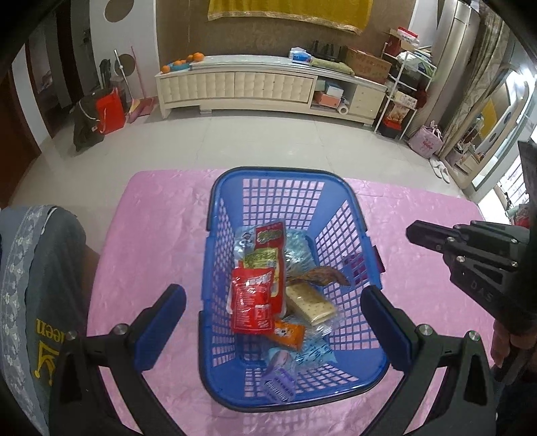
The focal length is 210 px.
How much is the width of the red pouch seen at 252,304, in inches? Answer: Around 2 in
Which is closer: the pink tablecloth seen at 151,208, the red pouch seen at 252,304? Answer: The red pouch
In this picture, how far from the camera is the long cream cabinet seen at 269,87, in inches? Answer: Around 46 in
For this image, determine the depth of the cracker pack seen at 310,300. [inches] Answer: Around 9 in
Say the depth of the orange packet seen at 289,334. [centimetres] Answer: Around 20 cm
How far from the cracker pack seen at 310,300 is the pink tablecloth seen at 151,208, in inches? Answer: Around 13 in
